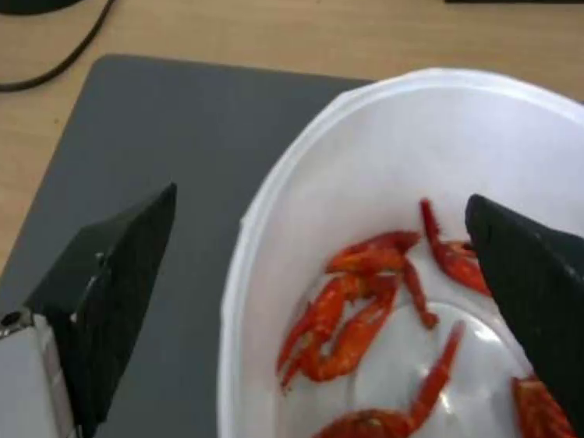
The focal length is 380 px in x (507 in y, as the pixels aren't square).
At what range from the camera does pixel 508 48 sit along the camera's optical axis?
0.378m

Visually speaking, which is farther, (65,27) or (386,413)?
(65,27)

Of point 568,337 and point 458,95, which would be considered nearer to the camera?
point 568,337

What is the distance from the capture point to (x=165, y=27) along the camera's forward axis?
36.2cm

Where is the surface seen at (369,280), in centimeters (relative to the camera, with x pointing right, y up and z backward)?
(4.7, -2.8, -22.9)

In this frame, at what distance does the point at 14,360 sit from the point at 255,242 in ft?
0.307

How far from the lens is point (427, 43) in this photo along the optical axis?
0.374 m

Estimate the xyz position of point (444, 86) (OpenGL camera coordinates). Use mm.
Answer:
(82, 54, -203)

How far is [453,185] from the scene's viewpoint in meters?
0.224

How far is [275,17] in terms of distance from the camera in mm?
379

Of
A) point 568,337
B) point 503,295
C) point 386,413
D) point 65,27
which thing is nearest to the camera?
point 568,337

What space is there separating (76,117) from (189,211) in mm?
120

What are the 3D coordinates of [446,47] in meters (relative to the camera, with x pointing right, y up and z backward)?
(0.154, 0.128, -0.373)

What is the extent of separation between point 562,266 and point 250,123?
0.251 meters

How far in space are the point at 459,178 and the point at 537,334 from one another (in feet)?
0.455

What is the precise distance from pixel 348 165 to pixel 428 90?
5.3 centimetres

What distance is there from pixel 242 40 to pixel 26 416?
0.333 meters

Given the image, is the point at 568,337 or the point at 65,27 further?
the point at 65,27

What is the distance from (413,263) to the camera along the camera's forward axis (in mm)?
240

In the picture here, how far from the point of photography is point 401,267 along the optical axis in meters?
0.233

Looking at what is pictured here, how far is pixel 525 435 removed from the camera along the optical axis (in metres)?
0.191

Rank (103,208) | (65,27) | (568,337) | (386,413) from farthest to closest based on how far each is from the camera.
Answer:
(65,27) → (103,208) → (386,413) → (568,337)

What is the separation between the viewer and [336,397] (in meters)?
0.207
